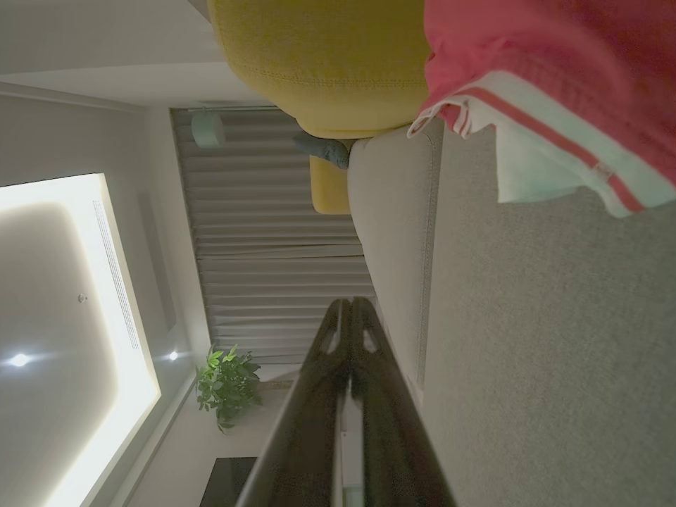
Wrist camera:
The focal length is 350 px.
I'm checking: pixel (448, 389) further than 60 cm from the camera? No
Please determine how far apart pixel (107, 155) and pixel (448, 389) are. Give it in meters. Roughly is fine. 3.29 m
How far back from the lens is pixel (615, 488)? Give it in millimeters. 139 mm
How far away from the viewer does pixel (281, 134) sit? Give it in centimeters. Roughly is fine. 350 cm
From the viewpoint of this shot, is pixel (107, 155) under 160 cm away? No
